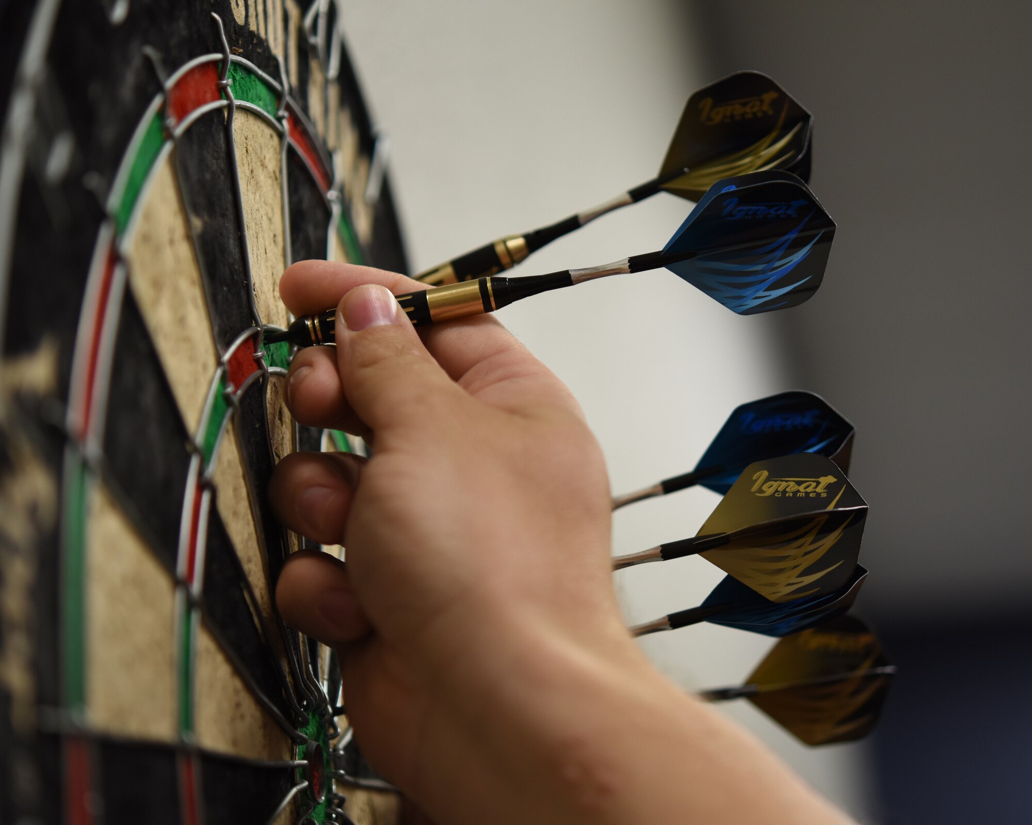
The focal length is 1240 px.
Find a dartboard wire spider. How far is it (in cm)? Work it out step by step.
Position in the image: (247, 270)
Endpoints: (216, 17), (304, 698)
Size in the image = sqrt((304 - 216)**2 + (698 - 17)**2) = 687 px
Real size ~ 18.2 cm
Depth = focal length * real size / size in the image = 1240 * 18.2 / 687 = 32.9 cm
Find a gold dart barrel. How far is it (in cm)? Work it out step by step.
Position in the image: (479, 262)
Endpoints: (416, 279), (526, 245)
Size in the image = sqrt((526 - 416)**2 + (279 - 245)**2) = 115 px
Real size ~ 3.4 cm
Depth = focal length * real size / size in the image = 1240 * 3.4 / 115 = 36.7 cm
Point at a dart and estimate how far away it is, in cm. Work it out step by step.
Position in the image: (707, 253)
Endpoints: (265, 336), (831, 229)
Size in the image = sqrt((831 - 265)**2 + (336 - 229)**2) = 576 px
Real size ~ 14.9 cm
Depth = focal length * real size / size in the image = 1240 * 14.9 / 576 = 32.1 cm
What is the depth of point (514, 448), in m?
0.285
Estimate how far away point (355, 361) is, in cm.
29.7
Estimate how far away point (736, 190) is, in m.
0.315
